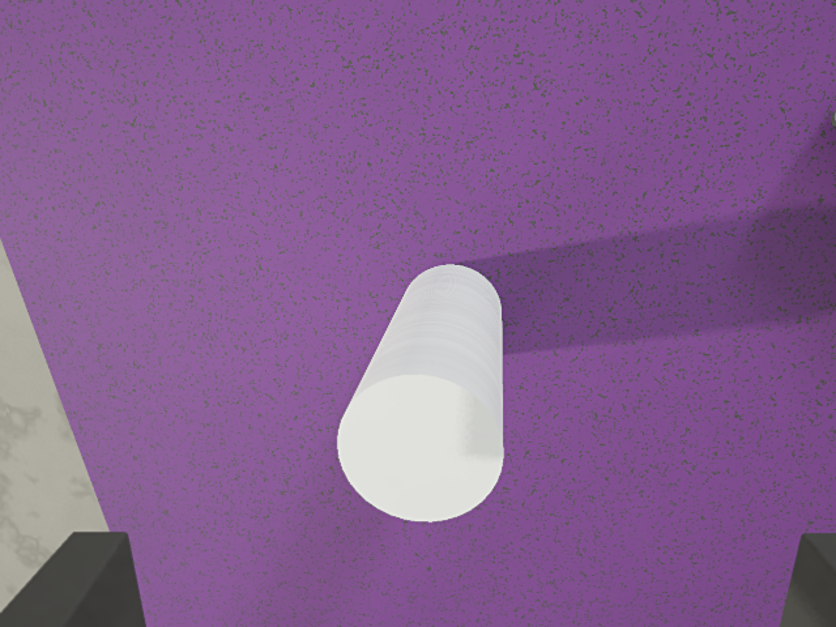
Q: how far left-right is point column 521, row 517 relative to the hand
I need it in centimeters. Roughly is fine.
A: About 3 cm right, I think.
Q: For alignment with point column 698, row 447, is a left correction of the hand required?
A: no
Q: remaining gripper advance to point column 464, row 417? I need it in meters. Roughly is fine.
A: Around 0.04 m forward.
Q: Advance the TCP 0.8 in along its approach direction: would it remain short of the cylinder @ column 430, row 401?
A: yes
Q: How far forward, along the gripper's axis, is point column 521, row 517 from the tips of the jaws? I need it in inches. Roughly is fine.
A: It's 5 in.
